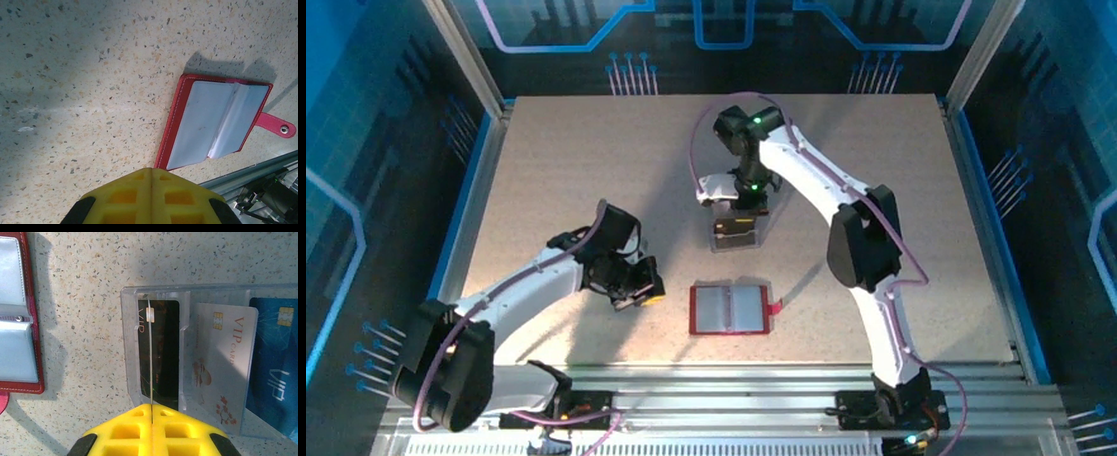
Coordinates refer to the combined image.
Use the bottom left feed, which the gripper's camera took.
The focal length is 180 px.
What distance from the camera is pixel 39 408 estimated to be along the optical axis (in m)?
0.201

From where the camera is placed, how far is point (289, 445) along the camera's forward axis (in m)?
0.200

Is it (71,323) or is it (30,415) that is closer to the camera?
(71,323)

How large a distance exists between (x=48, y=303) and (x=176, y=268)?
0.392ft

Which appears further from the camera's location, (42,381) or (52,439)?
(52,439)

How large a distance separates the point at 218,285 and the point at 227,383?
0.084 metres

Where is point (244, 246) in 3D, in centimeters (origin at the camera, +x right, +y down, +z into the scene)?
(7.7, -8.0, 14.6)

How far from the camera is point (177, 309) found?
4.67 inches

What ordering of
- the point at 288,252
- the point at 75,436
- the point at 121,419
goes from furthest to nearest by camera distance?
1. the point at 75,436
2. the point at 288,252
3. the point at 121,419

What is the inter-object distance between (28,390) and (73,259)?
0.457 feet

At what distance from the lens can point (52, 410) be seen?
202 millimetres

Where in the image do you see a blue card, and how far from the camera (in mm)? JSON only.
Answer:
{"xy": [275, 367], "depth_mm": 118}

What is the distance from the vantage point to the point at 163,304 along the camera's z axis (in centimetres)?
12.6

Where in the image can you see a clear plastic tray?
(126, 344)

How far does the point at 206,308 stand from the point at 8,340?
0.584 feet

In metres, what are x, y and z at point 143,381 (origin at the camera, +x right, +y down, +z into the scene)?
(-0.006, 0.031, 0.159)

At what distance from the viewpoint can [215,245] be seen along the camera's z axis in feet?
0.481

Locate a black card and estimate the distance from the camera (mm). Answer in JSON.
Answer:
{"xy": [163, 353], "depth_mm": 136}

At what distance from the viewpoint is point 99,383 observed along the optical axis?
0.620 ft

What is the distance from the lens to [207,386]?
0.144 meters

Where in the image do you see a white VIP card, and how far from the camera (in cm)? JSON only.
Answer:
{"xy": [221, 367], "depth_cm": 12.7}
